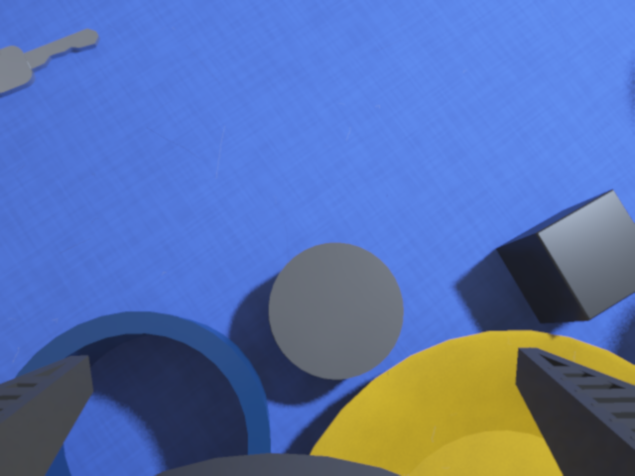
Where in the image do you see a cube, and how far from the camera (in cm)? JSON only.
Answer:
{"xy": [575, 261], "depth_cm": 21.6}

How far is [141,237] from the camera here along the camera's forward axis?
0.240 meters

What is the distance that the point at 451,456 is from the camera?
23.2 cm

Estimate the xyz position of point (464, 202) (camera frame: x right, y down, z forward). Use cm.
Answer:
(6.9, -1.7, 25.7)

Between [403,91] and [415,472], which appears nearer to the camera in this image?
[415,472]

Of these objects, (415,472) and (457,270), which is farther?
(457,270)

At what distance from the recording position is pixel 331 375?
0.699 ft

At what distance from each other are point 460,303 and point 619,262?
0.217 ft

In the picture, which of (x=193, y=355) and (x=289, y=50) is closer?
(x=193, y=355)

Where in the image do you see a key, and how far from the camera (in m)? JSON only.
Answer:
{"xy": [38, 59], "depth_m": 0.247}

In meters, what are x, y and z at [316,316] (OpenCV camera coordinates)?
(-0.001, 0.031, 0.216)

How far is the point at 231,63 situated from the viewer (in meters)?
0.259

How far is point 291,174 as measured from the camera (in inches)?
9.91

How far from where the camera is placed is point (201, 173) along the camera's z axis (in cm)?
24.8

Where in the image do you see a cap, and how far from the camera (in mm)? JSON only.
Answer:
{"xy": [335, 310], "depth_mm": 218}

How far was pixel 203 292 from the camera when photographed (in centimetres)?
23.9

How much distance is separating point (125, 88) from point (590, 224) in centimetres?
20.9

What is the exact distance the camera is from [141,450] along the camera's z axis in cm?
22.5

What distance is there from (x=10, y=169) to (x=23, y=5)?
3.10 inches

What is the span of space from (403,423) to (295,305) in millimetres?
67
